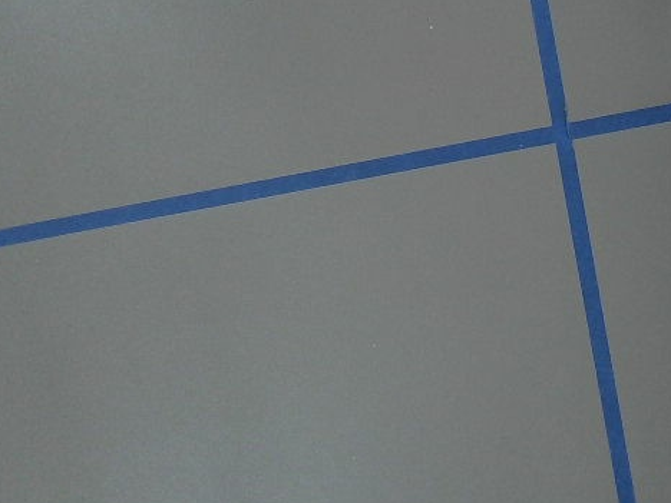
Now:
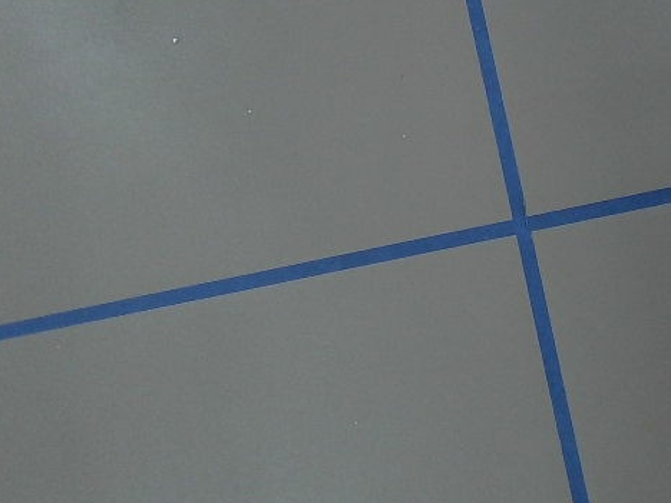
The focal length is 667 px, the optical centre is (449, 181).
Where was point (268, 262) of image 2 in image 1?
[275, 169]
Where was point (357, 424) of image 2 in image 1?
[375, 347]
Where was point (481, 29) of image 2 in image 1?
out of view
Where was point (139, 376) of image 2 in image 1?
[129, 293]
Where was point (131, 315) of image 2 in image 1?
[117, 226]
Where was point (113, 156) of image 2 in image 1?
[91, 44]
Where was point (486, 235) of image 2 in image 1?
[522, 143]
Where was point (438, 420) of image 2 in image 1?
[463, 343]
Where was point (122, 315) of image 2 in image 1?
[107, 226]
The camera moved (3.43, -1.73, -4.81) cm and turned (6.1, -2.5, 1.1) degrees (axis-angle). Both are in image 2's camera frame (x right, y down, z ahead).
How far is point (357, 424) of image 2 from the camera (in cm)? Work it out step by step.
In image 1: (375, 347)
Lens distortion: small
With the camera's turn undone = (375, 347) rotated by (-6.1, 2.5, -1.1) degrees = (406, 425)
Parallax in x = 406 - 357 = 49 px
Pixels from centre = 406 - 449 = -43 px
Depth = (focal length * move right - pixels from centre * move ahead) / parallax = (667 * 3.43 - (-43) * (-4.81)) / 49 = (2287.81 - 206.83) / 49 = 2080.98 / 49 = 42.5 cm
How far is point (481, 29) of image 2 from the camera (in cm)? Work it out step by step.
In image 1: out of view, so can't triangulate
Depth ≈ 43.8 cm
